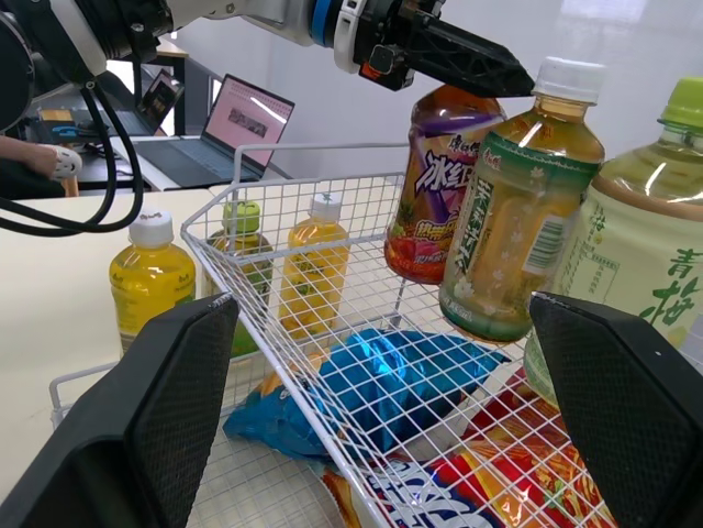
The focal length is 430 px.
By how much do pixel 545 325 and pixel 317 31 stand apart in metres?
0.250

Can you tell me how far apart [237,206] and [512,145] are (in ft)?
0.652

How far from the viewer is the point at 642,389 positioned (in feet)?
0.212

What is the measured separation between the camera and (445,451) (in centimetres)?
30.7

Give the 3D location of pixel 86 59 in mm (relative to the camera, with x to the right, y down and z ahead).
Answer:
(-154, -119, 246)

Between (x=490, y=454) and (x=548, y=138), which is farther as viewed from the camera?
(x=490, y=454)

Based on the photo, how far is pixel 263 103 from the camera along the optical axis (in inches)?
45.39

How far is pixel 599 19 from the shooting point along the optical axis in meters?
0.691

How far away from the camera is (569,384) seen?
0.284ft

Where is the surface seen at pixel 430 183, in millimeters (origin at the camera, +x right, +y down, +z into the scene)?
(48, -52, 269)

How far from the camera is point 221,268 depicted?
0.305 meters

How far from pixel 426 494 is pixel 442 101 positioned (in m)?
0.229

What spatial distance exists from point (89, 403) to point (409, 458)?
26.2 centimetres

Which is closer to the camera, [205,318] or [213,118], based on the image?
[205,318]

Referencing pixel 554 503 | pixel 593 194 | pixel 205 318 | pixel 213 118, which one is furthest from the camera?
pixel 213 118

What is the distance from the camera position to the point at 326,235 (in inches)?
16.26

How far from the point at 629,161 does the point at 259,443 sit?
336 mm

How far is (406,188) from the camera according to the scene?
285mm

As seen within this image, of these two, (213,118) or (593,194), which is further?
(213,118)

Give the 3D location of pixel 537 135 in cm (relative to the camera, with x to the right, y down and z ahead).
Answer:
(8.7, -6.1, 20.0)

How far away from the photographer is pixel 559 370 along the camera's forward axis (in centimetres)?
9.1

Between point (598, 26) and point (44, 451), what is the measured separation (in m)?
0.879

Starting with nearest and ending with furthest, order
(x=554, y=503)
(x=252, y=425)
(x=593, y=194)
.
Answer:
(x=593, y=194) < (x=554, y=503) < (x=252, y=425)
